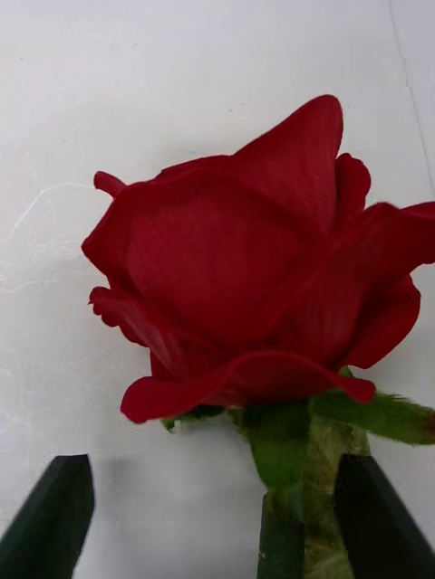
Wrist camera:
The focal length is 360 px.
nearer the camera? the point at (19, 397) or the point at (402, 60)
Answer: Should be the point at (19, 397).
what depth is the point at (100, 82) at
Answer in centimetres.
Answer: The camera is 13.1 cm from the point at (100, 82).
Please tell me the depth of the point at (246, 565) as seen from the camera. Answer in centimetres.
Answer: Roughly 11.8 cm from the viewpoint.
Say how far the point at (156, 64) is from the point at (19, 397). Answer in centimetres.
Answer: Around 13.1 cm, point to point.
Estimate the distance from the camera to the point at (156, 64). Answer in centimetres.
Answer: Looks like 13.3 cm.
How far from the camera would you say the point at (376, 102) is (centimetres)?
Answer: The camera is 13.7 cm from the point at (376, 102).
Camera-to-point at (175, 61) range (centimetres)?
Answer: Approximately 13.4 cm.
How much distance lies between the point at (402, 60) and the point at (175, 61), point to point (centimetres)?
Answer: They're about 9.0 cm apart.
